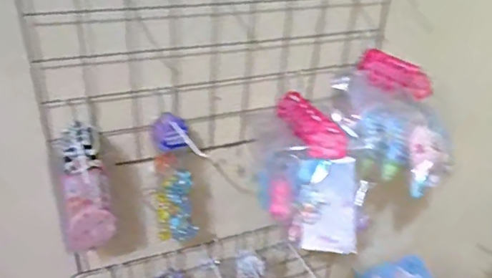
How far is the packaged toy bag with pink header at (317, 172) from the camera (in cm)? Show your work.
Edge pixels: (300, 93), (300, 247)
Physical span ≈ 22.9 cm
Span in the image = 247 - 93 = 154 px
Focal length ≈ 450 px
Distance = focal length * physical span / span in the image = 450 * 22.9 / 154 = 66.9 cm
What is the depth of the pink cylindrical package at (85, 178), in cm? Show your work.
Edge pixels: (79, 120), (88, 249)
Physical span ≈ 17.6 cm
Span in the image = sqrt((88 - 79)^2 + (249 - 120)^2) = 129 px
Distance = focal length * physical span / span in the image = 450 * 17.6 / 129 = 61.4 cm
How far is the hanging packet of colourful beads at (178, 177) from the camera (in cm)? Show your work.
Edge pixels: (166, 112), (179, 241)
Physical span ≈ 18.8 cm
Span in the image = sqrt((179 - 166)^2 + (241 - 112)^2) = 130 px
Distance = focal length * physical span / span in the image = 450 * 18.8 / 130 = 65.1 cm
